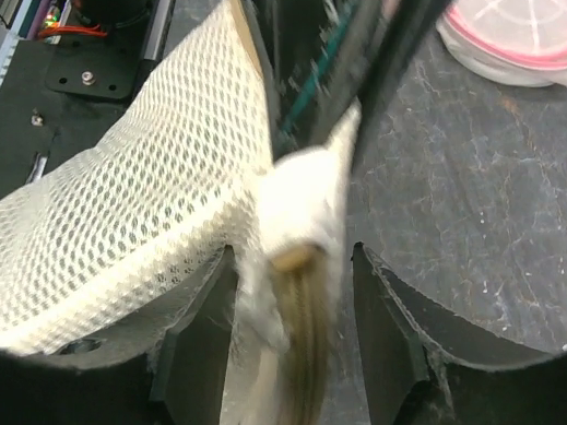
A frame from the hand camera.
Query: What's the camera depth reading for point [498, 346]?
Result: 2.9 inches
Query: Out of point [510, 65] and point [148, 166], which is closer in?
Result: point [148, 166]
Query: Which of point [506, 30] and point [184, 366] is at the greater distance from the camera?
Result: point [506, 30]
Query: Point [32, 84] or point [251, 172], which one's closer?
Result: point [251, 172]
